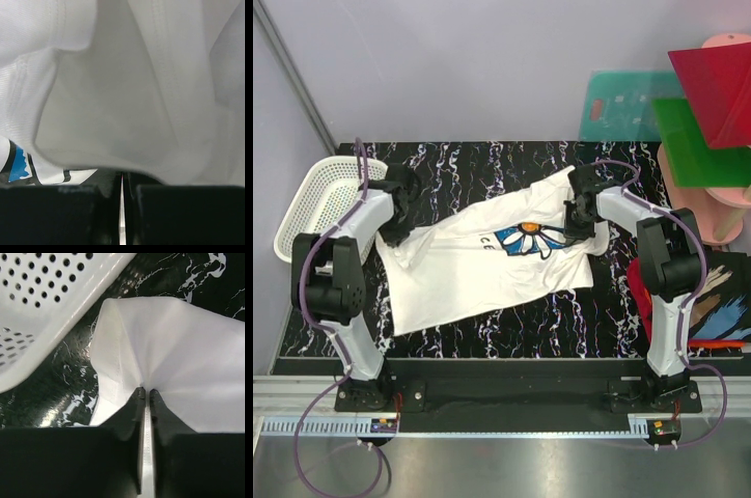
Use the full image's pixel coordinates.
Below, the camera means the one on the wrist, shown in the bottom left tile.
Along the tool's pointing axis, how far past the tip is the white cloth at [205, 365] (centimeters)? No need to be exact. ~4cm
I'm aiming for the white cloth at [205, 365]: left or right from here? Right
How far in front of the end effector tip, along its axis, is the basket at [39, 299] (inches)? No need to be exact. ~3in
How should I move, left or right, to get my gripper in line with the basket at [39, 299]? Left
